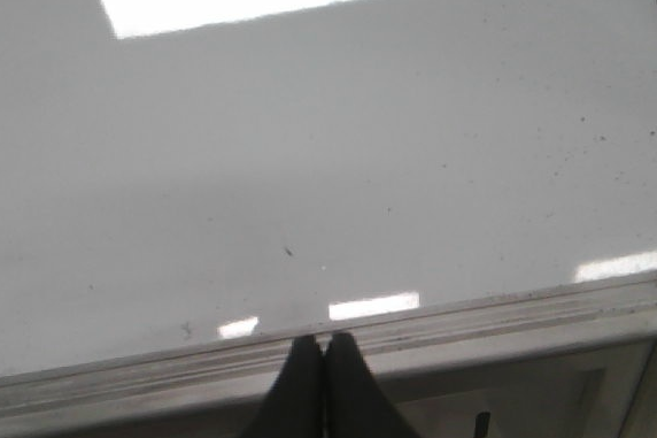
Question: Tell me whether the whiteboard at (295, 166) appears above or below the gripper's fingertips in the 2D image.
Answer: above

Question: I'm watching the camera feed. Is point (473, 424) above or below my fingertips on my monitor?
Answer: below

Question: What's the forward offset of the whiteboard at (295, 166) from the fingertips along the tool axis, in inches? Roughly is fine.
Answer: 4 inches

